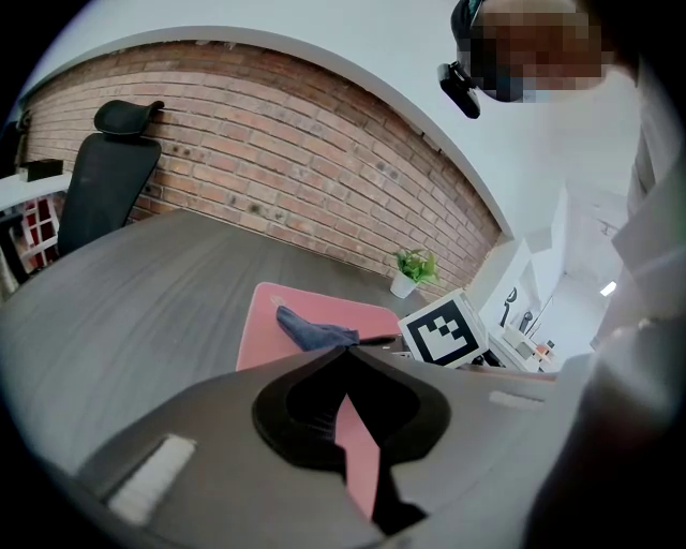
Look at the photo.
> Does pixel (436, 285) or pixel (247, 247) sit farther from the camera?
pixel (436, 285)
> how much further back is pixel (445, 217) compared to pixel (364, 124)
28.0cm
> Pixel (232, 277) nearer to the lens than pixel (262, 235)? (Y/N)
Y
